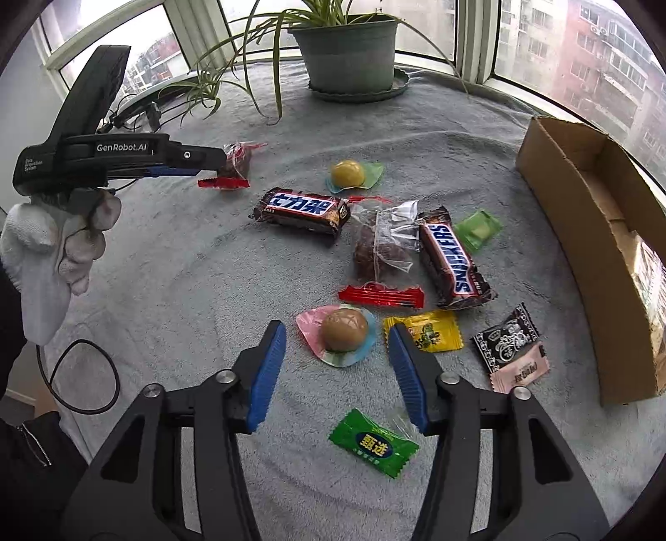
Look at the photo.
farther item, the surface at <500, 388> vs the surface at <325, 229>:
the surface at <325, 229>
distance camera to the surface at <253, 331>:
16.2 cm
camera-to-surface at <311, 44> distance:
22.4 cm
depth reading for the surface at <416, 264>:
16.8 cm
the surface at <521, 367> distance to camera:
12.0 cm
the surface at <455, 263> camera distance:
14.5 cm
the surface at <500, 388> / the surface at <311, 44> distance:
37.8 cm
